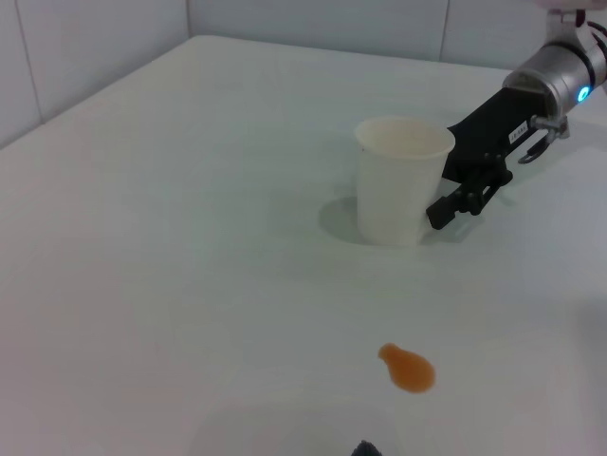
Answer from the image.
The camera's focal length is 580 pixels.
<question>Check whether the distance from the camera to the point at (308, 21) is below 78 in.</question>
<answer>Yes.</answer>
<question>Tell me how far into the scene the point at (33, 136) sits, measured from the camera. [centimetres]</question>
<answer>About 56.6 cm.</answer>
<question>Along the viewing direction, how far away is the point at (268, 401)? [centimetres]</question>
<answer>Estimated at 30.9 cm.</answer>
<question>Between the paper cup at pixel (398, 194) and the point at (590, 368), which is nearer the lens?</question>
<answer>The point at (590, 368), by the look of it.</answer>
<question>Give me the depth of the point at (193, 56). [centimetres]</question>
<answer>The camera is 80.8 cm from the point at (193, 56).</answer>
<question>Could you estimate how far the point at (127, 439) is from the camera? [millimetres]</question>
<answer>Maybe 286 mm.</answer>
